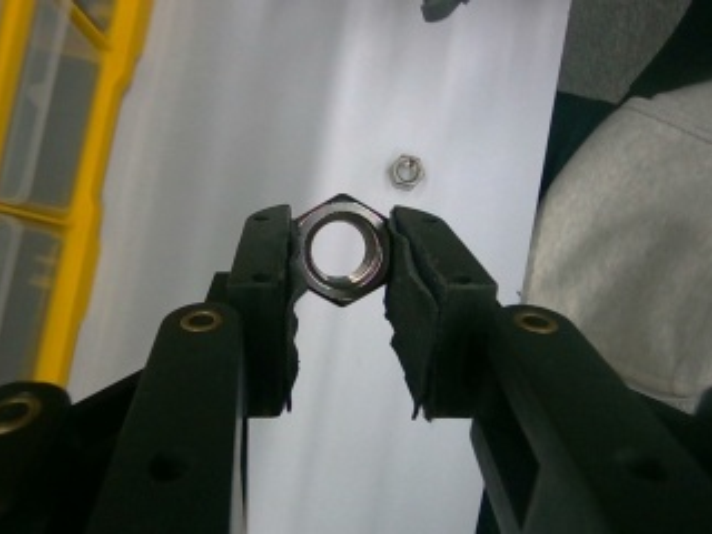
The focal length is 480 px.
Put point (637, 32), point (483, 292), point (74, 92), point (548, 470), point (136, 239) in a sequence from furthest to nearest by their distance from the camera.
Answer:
1. point (637, 32)
2. point (136, 239)
3. point (74, 92)
4. point (483, 292)
5. point (548, 470)

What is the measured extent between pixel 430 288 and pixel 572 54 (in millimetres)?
1173

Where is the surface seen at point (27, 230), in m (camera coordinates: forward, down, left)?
(0.258, -0.021, 0.188)

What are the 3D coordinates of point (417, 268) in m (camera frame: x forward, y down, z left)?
(0.098, 0.000, -0.012)

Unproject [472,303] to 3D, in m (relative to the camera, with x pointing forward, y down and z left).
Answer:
(0.084, 0.006, -0.020)

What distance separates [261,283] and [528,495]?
52 millimetres

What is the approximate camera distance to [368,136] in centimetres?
34.4

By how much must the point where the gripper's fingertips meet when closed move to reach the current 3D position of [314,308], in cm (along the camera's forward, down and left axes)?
(23.1, 3.3, 2.4)

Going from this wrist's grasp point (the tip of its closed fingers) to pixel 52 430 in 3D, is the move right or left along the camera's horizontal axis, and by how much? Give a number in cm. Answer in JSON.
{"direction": "left", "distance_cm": 3.1}

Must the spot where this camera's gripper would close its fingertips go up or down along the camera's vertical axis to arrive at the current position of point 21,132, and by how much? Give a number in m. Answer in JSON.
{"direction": "up", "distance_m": 0.064}

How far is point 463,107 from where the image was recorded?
348 millimetres

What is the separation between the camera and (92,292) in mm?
326

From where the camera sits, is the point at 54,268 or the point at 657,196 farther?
the point at 657,196

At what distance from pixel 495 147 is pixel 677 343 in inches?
6.62

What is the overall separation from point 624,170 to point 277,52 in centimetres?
27.0

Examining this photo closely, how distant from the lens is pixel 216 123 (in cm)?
33.8

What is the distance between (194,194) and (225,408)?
0.301 m

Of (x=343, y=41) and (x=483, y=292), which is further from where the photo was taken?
(x=343, y=41)

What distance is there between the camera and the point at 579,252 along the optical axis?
1.247ft

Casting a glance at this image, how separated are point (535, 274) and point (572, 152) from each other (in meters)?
0.114

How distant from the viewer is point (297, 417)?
33.4 centimetres

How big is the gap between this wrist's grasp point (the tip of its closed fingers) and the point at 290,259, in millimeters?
12

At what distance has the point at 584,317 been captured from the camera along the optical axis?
0.366 meters

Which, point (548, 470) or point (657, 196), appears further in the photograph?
point (657, 196)

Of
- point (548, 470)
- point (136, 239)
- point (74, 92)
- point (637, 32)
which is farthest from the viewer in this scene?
point (637, 32)

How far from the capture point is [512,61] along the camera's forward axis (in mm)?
350

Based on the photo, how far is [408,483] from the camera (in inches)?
13.29
